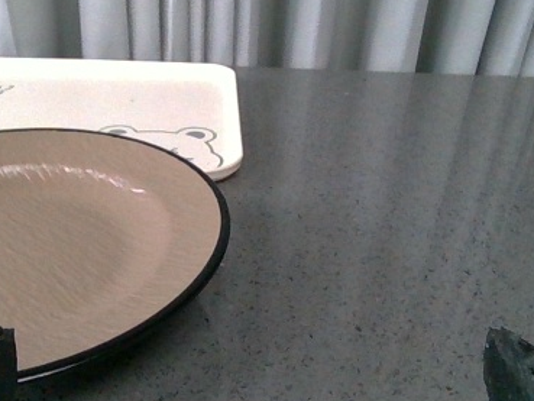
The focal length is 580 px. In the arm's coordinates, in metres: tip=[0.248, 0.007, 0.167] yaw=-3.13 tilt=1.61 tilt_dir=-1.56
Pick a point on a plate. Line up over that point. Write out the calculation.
Plate: pixel (67, 238)
Spot straight below the gripper: below the picture
Offset right in the picture ≈ -0.080 m
Offset up in the picture ≈ 0.203 m
Picture right, in the arm's axes = (cos(yaw), sin(yaw)) = (cos(-3.13), sin(-3.13)) = (-1.000, -0.012)
Picture up, in the arm's axes = (-sin(yaw), cos(yaw)) = (0.012, -1.000)
Move = offset right · picture right + offset up · picture up = -0.080 · (-1.000, -0.012) + 0.203 · (0.012, -1.000) = (0.082, -0.202) m
Target = tip + move = (0.248, 0.007) + (0.082, -0.202) = (0.330, -0.195) m
Length of the move = √(0.082² + (-0.202)²) = 0.218 m
Lined up already (within 0.02 m)? 0.218 ≥ 0.02, so no
